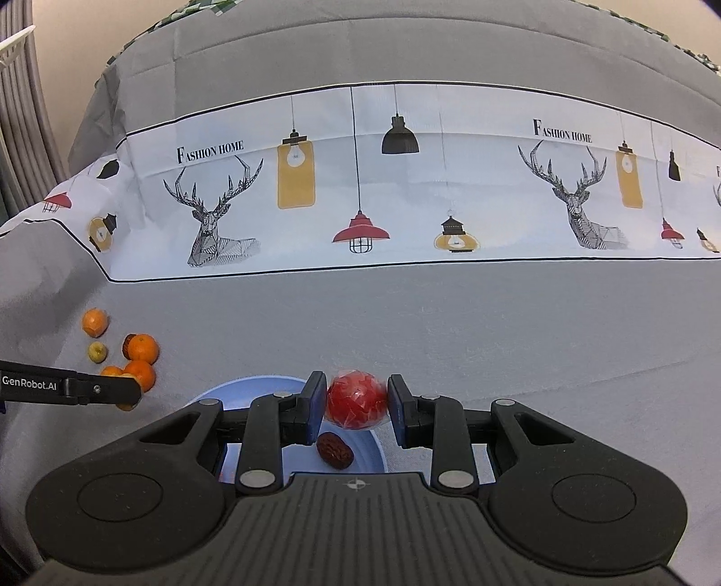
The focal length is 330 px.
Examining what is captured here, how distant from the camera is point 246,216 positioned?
513 millimetres

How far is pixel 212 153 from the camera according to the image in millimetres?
508

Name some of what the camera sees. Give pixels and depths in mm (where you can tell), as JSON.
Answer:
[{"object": "red ball", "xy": [355, 398], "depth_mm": 136}, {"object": "plate", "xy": [253, 390]}]

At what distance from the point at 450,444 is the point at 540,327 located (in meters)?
0.322

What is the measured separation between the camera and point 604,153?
1.488ft

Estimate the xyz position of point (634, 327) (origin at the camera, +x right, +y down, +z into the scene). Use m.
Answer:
(0.344, 0.033, 0.313)

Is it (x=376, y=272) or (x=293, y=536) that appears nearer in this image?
(x=293, y=536)

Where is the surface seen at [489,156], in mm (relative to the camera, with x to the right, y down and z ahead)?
(212, -230, 476)

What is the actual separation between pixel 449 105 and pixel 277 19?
1.070 ft

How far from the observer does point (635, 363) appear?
27.5 centimetres

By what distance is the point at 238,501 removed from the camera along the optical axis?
0.051 metres

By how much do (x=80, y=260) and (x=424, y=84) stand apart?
606 mm

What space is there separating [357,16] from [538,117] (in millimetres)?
346

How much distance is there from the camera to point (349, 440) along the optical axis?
0.252 m

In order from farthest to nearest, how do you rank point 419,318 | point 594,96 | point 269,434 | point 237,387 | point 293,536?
point 594,96
point 419,318
point 237,387
point 269,434
point 293,536

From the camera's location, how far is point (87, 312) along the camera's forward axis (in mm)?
366

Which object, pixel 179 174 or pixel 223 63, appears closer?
pixel 223 63

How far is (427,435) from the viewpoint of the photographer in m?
0.096
